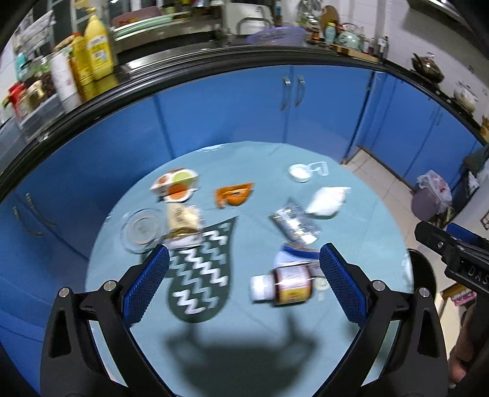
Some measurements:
Q1. Flicking between left and right images of a stereo camera here, which would appear to jump more: the silver wrapper at (295,226) or the pill bottle at (284,285)?
[A] the silver wrapper [B] the pill bottle
A1. B

Q2. Measured horizontally, which side edge of the photo is a longer distance from the white crumpled bag at (327,200): right or left?
[A] left [B] right
A2. A

